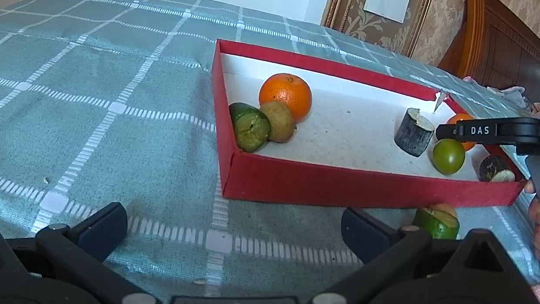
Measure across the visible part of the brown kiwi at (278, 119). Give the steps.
Physical size ≈ 3.1 cm
Opposite edges: (273, 101), (285, 142)
Size in pixels = √((285 - 273)² + (142 - 101)²) = 43 px
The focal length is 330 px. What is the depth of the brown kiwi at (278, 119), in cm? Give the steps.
Depth = focal length × physical size / size in pixels = 330 × 3.1 / 43 = 23.8 cm
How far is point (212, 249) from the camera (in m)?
0.15
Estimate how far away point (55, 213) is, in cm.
14.2
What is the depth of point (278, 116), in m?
0.23
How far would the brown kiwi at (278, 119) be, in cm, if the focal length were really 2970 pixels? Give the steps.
Depth = focal length × physical size / size in pixels = 2970 × 3.1 / 43 = 214.1 cm
